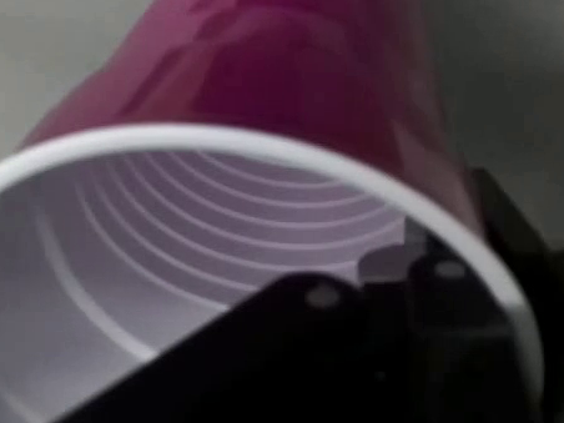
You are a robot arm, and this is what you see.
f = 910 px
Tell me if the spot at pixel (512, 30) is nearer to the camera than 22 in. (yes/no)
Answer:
yes
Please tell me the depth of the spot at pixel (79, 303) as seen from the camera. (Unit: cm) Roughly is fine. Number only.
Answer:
17
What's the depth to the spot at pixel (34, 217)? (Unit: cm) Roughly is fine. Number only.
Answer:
16
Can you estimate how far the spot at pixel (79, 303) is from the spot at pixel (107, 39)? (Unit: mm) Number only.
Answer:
117
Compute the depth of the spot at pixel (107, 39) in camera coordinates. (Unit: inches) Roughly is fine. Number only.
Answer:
11
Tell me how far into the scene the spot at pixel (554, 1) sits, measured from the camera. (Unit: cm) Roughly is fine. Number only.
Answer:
25
